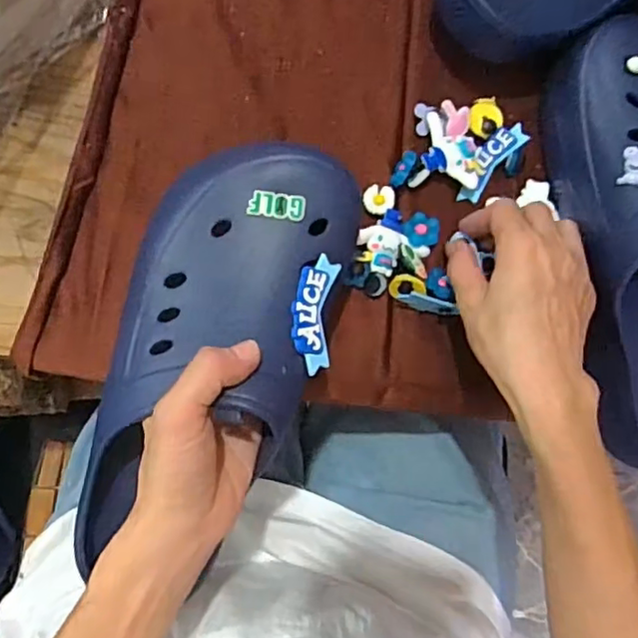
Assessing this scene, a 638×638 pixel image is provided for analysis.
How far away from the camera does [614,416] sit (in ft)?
1.308

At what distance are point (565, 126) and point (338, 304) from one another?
0.194 metres

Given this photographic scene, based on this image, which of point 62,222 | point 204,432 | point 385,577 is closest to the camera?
point 204,432

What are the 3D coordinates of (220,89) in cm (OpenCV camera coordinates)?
(-6.7, -15.6, 41.9)

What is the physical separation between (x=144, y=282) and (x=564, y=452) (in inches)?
9.77

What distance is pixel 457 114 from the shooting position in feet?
1.404

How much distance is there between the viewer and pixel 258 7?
1.407 feet

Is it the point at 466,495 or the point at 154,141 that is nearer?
the point at 154,141

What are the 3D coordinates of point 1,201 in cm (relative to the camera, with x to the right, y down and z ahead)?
(-20.2, -7.5, 39.3)

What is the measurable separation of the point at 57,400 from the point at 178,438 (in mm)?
237

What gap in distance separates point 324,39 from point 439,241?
164mm

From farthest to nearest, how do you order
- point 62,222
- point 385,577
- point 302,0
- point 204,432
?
point 385,577
point 302,0
point 62,222
point 204,432

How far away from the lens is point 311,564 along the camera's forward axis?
0.476 m

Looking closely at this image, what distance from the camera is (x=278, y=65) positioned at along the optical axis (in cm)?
42.6

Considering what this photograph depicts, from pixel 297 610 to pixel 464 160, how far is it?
32.4 centimetres

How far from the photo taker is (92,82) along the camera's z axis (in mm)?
411

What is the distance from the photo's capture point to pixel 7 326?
384 mm

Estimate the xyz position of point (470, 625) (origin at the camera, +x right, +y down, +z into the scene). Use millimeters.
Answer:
(119, 240, 487)

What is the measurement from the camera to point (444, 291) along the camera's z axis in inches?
16.19

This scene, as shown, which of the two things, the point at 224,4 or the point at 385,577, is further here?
the point at 385,577

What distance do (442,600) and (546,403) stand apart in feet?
0.754

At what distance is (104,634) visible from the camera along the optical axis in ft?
0.965

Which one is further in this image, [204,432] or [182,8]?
[182,8]
